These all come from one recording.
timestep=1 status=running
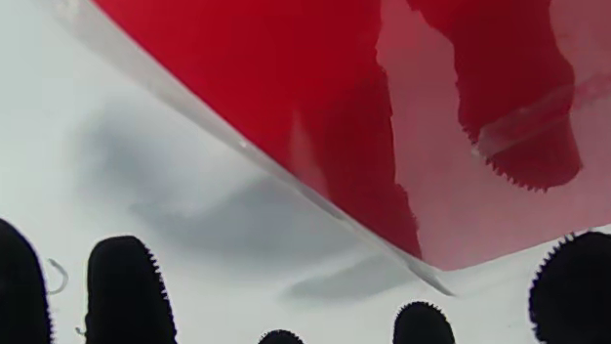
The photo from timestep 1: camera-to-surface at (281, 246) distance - 17 cm
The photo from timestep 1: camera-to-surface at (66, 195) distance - 14 cm
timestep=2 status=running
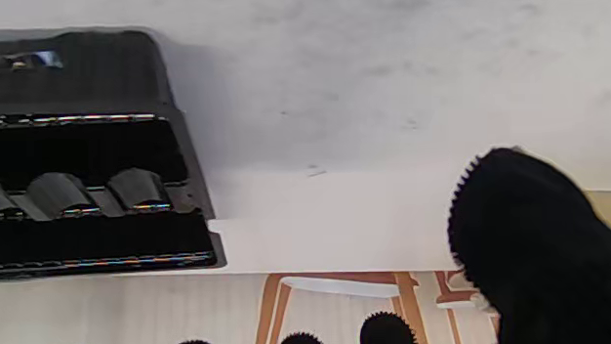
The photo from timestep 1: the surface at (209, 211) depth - 15 cm
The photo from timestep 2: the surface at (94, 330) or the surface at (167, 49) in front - the surface at (167, 49)
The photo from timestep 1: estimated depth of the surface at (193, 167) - 14 cm
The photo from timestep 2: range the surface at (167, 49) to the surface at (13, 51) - 5 cm
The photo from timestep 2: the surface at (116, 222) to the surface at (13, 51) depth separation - 10 cm
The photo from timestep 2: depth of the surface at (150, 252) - 27 cm
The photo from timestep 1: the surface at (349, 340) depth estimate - 23 cm
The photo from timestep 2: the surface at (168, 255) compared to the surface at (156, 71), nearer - the surface at (156, 71)
